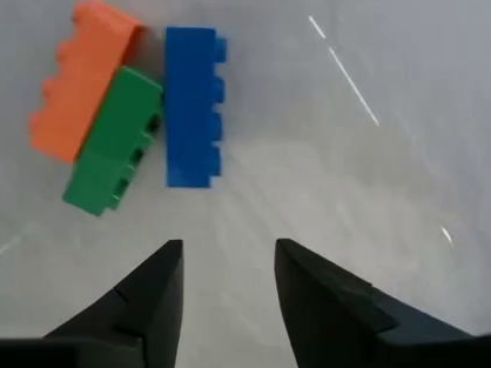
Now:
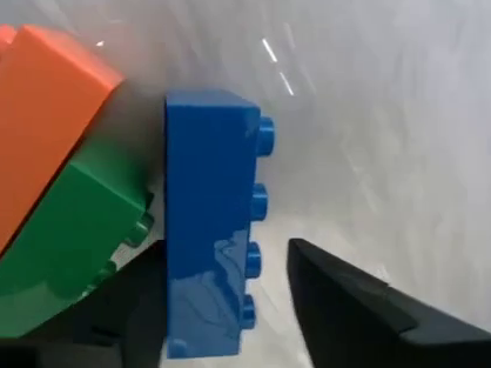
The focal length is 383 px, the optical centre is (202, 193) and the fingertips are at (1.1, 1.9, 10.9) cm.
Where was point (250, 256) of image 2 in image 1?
[214, 123]
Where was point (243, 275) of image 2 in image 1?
[211, 137]
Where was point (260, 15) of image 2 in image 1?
out of view
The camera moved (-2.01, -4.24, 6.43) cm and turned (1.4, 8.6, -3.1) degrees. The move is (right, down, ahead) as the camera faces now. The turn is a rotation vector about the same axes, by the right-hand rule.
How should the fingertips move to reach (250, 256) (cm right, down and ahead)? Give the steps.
Same point in image 1: (214, 123)
Lens distortion: small
Without the rotation = (214, 123) rotated by (-1.4, -8.6, 3.1) degrees = (160, 131)
Parallax in y = 131 − 256 = -125 px
Pixels from centre = 131 − 193 = -62 px
Depth = (focal length × move down − pixels from centre × move ahead) ÷ parallax = (383 × (-4.24) − (-62) × 6.43) ÷ (-125) = (-1623.92 − (-398.66)) ÷ (-125) = -1225.26 ÷ (-125) = 9.8 cm
Right of the camera = (x − centre x) × depth ÷ focal length = (250 − 202) × 9.8 ÷ 383 = 1.2 cm
Down from the camera = (y − centre y) × depth ÷ focal length = (256 − 193) × 9.8 ÷ 383 = 1.6 cm
Offset = (right, down, depth) − fingertips = (1.2, 1.6, 9.8) − (1.1, 1.9, 10.9) = (0.1, -0.3, -1.1) cm
Would closing now pinch that exact spot? yes
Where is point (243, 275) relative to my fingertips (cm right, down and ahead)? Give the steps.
Same point in image 1: (211, 137)
Lens distortion: small
Without the rotation = (211, 137) rotated by (-1.4, -8.6, 3.1) degrees = (156, 145)
Parallax in y = 145 − 275 = -130 px
Pixels from centre = 145 − 193 = -48 px
Depth = (focal length × move down − pixels from centre × move ahead) ÷ parallax = (383 × (-4.24) − (-48) × 6.43) ÷ (-130) = (-1623.92 − (-308.64)) ÷ (-130) = -1315.28 ÷ (-130) = 10.1 cm
Right of the camera = (x − centre x) × depth ÷ focal length = (243 − 202) × 10.1 ÷ 383 = 1.1 cm
Down from the camera = (y − centre y) × depth ÷ focal length = (275 − 193) × 10.1 ÷ 383 = 2.2 cm
Offset = (right, down, depth) − fingertips = (1.1, 2.2, 10.1) − (1.1, 1.9, 10.9) = (0.0, 0.3, -0.8) cm
Would closing now pinch that exact spot? yes
